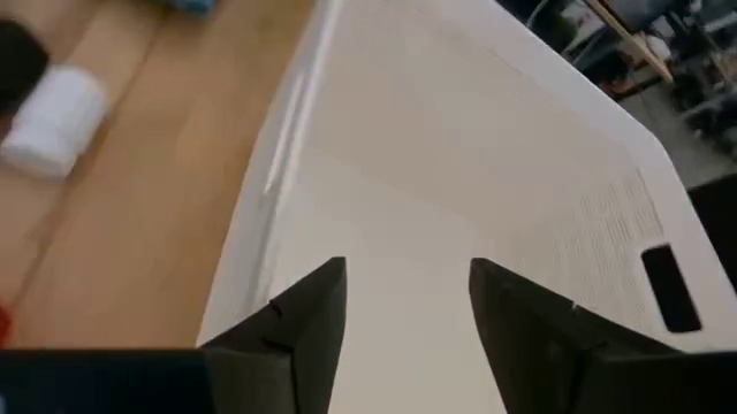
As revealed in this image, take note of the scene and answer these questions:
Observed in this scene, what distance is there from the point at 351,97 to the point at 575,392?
0.215 m

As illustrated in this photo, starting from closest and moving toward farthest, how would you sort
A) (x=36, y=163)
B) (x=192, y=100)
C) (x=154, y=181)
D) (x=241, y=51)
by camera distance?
(x=36, y=163) < (x=154, y=181) < (x=192, y=100) < (x=241, y=51)

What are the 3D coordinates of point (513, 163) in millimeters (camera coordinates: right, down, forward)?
(112, -35, 291)

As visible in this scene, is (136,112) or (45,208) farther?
(136,112)

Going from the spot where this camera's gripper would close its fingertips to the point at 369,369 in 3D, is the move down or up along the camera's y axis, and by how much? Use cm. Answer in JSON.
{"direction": "down", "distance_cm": 8.6}

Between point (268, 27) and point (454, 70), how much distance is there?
0.212 meters

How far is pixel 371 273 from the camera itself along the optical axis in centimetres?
26.4

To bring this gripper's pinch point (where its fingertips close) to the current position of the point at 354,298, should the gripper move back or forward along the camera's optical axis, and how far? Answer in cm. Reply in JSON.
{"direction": "forward", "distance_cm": 14.2}

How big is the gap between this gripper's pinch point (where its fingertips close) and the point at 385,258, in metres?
0.167

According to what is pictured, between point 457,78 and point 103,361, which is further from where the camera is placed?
point 457,78

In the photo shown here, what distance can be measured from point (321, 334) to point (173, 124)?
25.9 centimetres

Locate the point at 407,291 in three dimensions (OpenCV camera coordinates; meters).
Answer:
(0.027, 0.061, 0.276)

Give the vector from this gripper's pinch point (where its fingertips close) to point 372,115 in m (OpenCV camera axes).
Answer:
(-0.009, -0.082, 0.145)

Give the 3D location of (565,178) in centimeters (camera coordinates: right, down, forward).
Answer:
(16.0, -2.5, 30.3)

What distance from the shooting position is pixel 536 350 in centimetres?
6.9

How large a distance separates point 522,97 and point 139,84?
27.3cm

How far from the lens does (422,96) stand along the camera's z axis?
24.5 centimetres

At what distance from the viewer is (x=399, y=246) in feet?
0.935

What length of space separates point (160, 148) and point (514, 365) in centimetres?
27.3

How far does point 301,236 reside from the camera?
0.245 m

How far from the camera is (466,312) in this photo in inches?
11.88

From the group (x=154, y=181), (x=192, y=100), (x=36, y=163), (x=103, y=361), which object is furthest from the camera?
(x=192, y=100)

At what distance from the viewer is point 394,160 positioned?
28.4cm

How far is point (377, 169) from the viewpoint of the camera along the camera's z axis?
289 millimetres

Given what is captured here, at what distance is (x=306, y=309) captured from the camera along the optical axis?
7.2 centimetres

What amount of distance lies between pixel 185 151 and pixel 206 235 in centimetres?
6.6

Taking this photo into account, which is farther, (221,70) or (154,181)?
(221,70)
